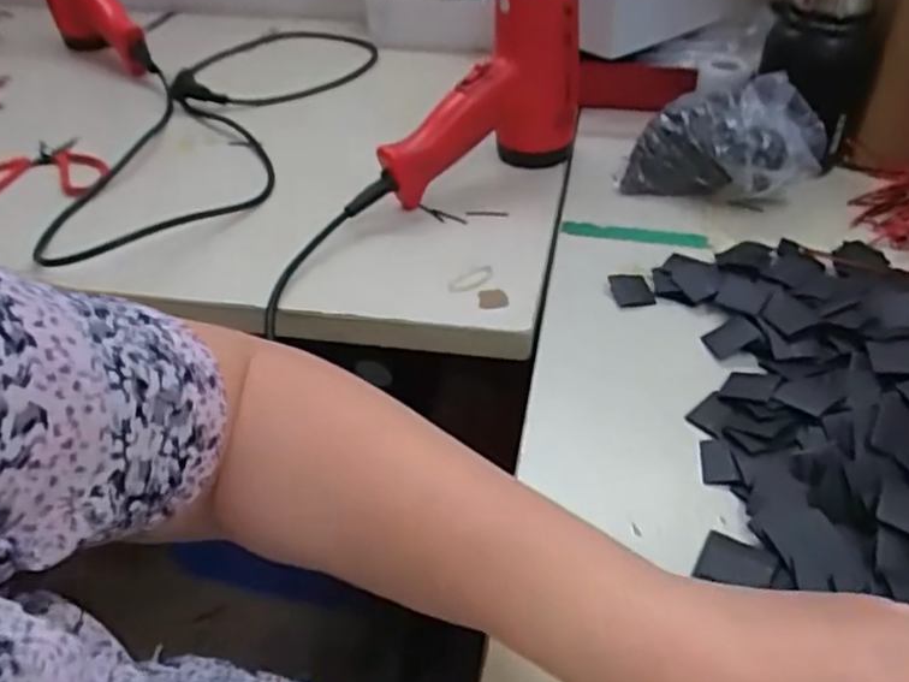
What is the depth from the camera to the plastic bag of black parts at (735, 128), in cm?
60.7
